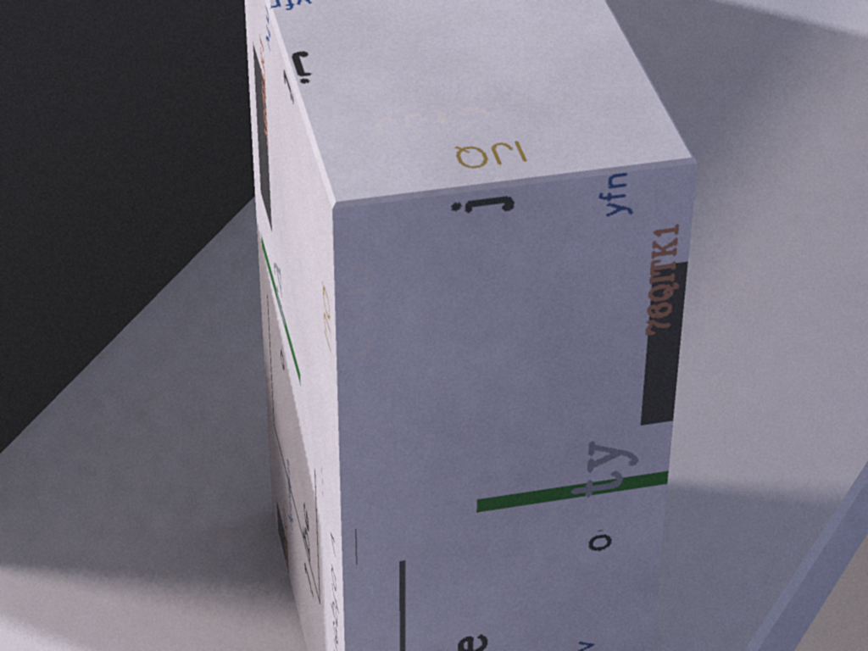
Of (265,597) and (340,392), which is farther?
(265,597)

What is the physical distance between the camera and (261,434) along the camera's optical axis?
0.571 m

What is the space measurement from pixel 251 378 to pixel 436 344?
195 millimetres

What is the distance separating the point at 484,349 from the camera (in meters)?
0.403

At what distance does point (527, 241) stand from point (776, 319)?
23.2 centimetres

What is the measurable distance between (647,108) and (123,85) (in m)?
0.204

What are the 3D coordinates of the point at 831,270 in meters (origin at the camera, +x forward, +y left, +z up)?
(0.626, -0.110, 0.015)

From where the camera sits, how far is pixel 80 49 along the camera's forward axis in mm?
543

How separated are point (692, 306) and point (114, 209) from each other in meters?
0.157

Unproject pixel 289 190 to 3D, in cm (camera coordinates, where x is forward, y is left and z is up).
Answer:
(43.1, 2.7, 2.6)

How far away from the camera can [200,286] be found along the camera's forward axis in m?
0.619

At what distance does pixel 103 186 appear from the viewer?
572mm

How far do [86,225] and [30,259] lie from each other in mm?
24

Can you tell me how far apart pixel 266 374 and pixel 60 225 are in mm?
75

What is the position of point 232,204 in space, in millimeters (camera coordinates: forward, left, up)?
(640, 57, 34)

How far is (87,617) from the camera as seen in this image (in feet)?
1.709

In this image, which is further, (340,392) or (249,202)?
(249,202)

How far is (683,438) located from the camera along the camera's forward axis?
0.571m

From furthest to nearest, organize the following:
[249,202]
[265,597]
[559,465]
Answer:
1. [249,202]
2. [265,597]
3. [559,465]

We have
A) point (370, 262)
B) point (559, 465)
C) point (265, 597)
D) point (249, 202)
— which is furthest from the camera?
point (249, 202)

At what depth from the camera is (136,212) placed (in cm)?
59.1

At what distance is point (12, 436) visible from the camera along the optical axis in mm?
567

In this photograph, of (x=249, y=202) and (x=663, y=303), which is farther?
(x=249, y=202)
